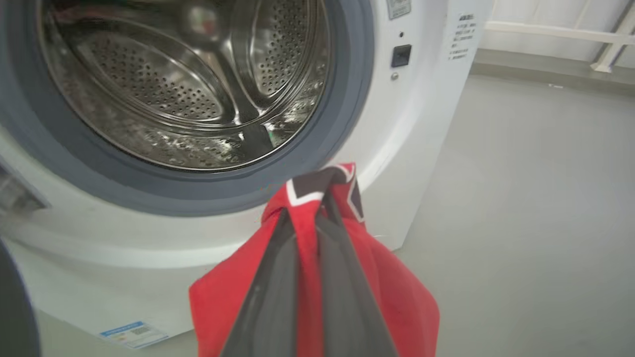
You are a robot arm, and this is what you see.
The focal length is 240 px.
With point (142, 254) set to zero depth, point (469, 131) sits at 60.3 centimeters.
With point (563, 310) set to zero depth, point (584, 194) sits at 20.1 centimeters.
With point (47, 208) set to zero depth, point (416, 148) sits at 11.6 centimeters.
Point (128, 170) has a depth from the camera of 28.3 centimeters.
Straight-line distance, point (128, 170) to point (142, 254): 11.9 centimeters.
